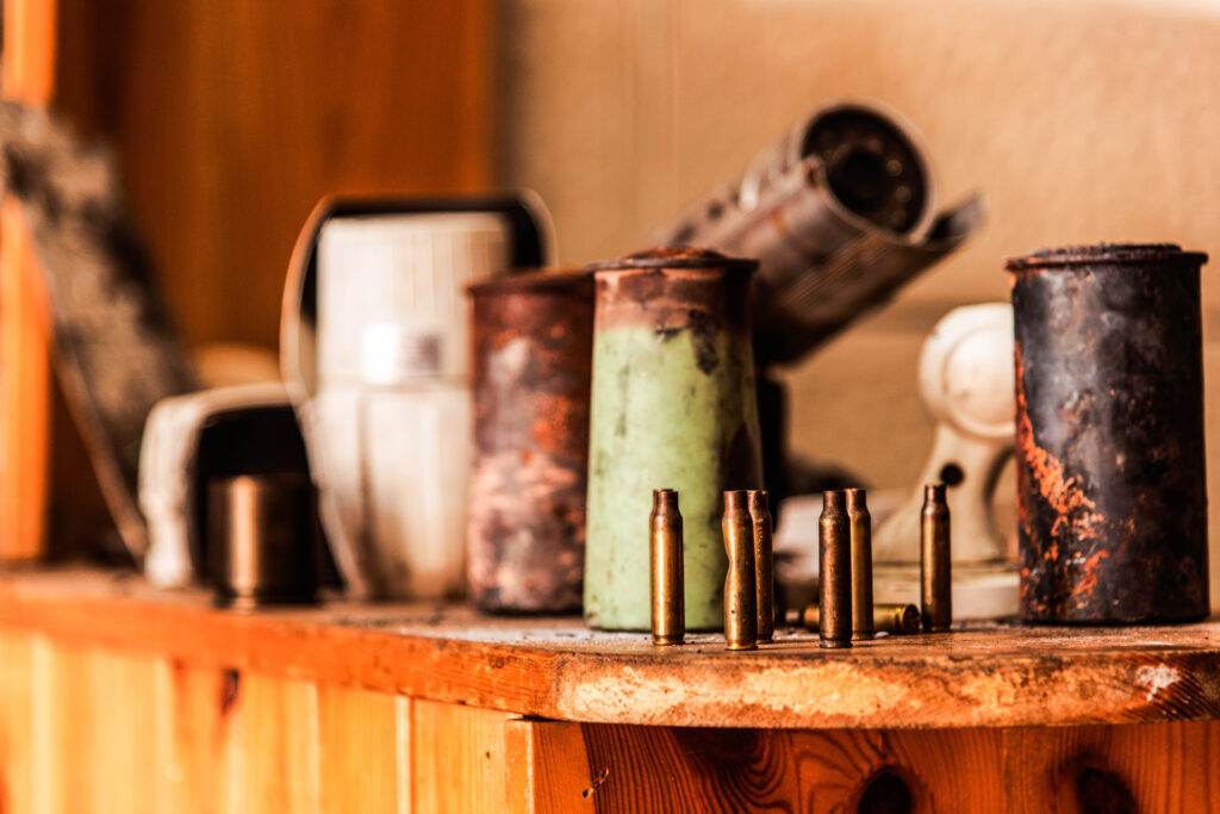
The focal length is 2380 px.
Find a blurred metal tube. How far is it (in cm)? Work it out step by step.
Location: (827, 224)
Edges: (652, 242), (927, 168)
Apparent size = sqrt((927 - 652)^2 + (242 - 168)^2) = 285 px
Real size: about 10.5 cm
Depth = focal length * real size / apparent size = 2380 * 10.5 / 285 = 87.7 cm
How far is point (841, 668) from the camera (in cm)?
64.3
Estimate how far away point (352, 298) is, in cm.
93.2
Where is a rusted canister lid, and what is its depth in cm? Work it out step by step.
Location: (1105, 258)
Edges: (1004, 260), (1207, 255)
Apparent size = sqrt((1207 - 1004)^2 + (260 - 255)^2) = 203 px
Real size: about 6.3 cm
Depth = focal length * real size / apparent size = 2380 * 6.3 / 203 = 73.9 cm
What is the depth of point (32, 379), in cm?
123.0
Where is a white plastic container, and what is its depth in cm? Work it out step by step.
Location: (394, 376)
Edges: (379, 596), (405, 200)
Apparent size = sqrt((405 - 379)^2 + (596 - 200)^2) = 397 px
Real size: about 15.4 cm
Depth = focal length * real size / apparent size = 2380 * 15.4 / 397 = 92.3 cm
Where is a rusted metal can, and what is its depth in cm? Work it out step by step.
Location: (1112, 436)
Edges: (1105, 246), (1119, 622)
Apparent size = sqrt((1119 - 1105)^2 + (622 - 246)^2) = 376 px
Real size: about 11.7 cm
Depth = focal length * real size / apparent size = 2380 * 11.7 / 376 = 74.1 cm
